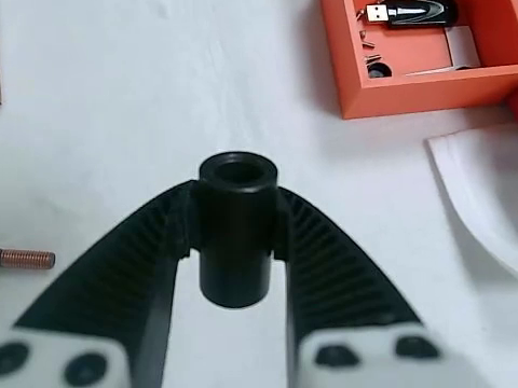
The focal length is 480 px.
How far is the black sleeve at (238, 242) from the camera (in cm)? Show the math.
Actual size ~ 4.3 cm
Edges: (237, 307), (240, 152)
Size in pixels = sqrt((240 - 237)**2 + (307 - 152)**2) = 155 px
Distance from the camera = focal length * actual size / size in pixels = 480 * 4.3 / 155 = 13.3 cm
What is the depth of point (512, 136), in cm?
30.1
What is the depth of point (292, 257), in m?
0.10
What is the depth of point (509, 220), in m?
0.28
